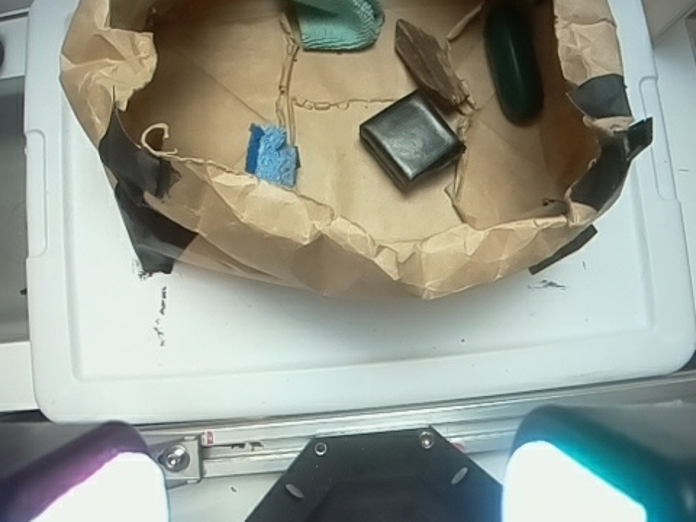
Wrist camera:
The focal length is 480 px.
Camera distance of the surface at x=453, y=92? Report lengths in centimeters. 31.2 cm
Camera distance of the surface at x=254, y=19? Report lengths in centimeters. 32.2 cm
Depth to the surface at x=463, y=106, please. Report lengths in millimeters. 320 mm
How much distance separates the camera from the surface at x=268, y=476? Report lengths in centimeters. 30.5 cm
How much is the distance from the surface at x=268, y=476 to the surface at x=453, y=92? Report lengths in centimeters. 27.7 cm
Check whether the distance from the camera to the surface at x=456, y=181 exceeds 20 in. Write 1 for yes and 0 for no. 0
